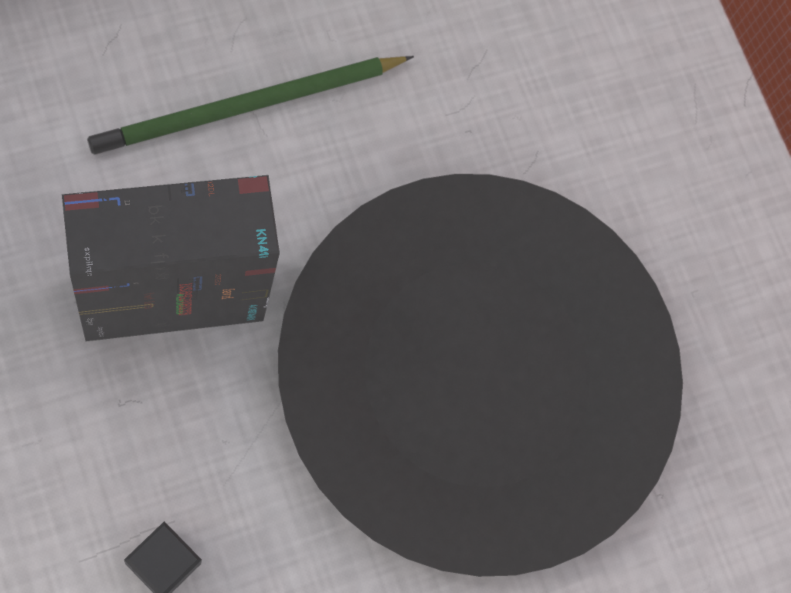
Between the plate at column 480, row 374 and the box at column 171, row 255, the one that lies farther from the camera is the plate.
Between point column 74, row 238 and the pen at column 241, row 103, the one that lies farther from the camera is the pen at column 241, row 103.
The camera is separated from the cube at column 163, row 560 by 52.3 centimetres.
